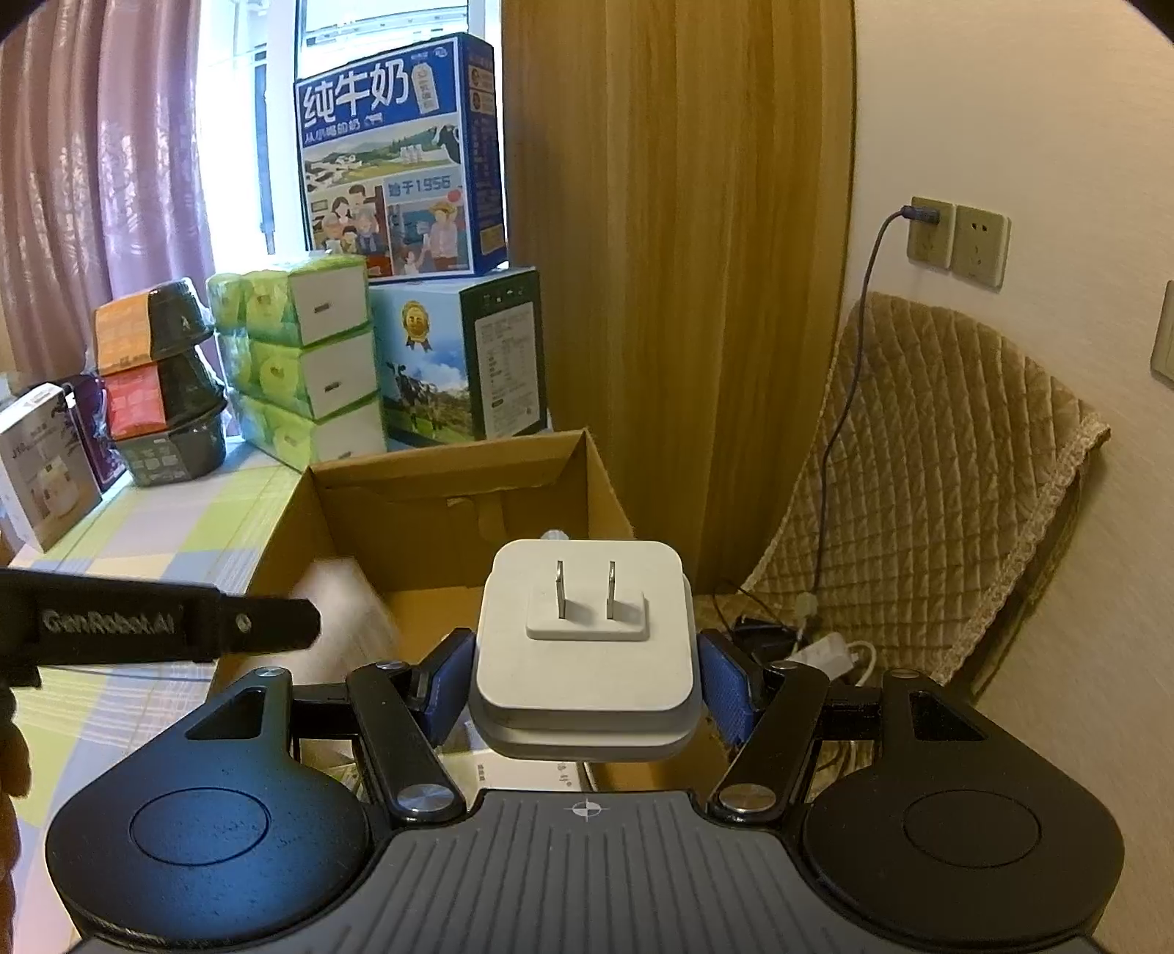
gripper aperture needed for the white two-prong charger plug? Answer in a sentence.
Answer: The white two-prong charger plug measures 2.0 inches across.
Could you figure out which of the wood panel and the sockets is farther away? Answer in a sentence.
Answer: Measured from the camera, the farther of the wood panel and the sockets is the wood panel.
